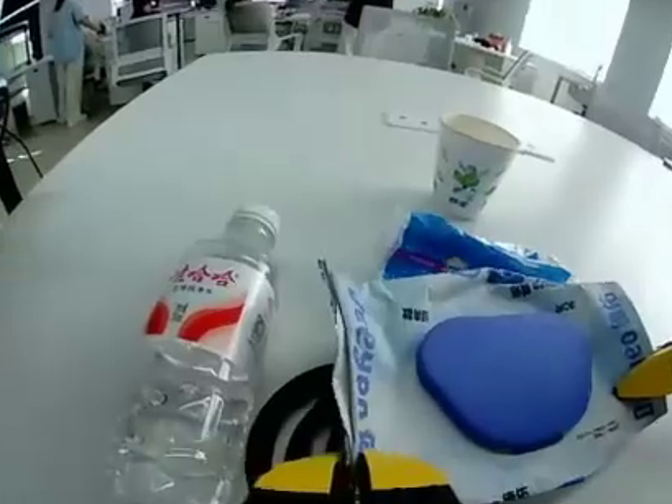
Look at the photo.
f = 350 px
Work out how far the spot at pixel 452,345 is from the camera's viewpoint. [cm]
The spot at pixel 452,345 sits about 15.3 cm away.

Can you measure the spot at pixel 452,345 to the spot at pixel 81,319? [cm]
roughly 23.0 cm

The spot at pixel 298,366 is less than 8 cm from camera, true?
no

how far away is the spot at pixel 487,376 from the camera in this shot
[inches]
5.6 in from the camera.

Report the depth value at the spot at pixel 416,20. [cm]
The spot at pixel 416,20 sits about 133.7 cm away.

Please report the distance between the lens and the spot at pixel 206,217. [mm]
Roughly 271 mm from the viewpoint.

